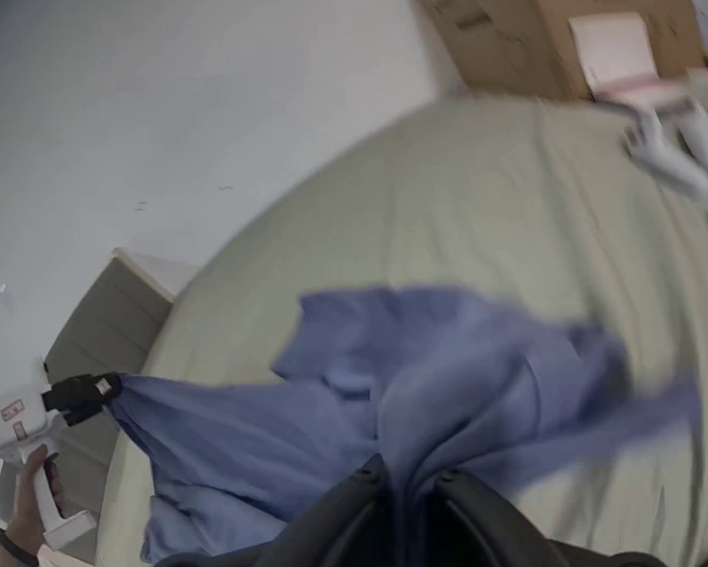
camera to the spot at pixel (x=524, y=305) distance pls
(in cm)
20.5
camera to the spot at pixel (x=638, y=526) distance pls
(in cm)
6.7
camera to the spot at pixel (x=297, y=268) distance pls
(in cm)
49.9
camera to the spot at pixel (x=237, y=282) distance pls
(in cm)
68.9
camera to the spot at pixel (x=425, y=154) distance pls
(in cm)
54.2
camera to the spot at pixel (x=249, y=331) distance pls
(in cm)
46.0
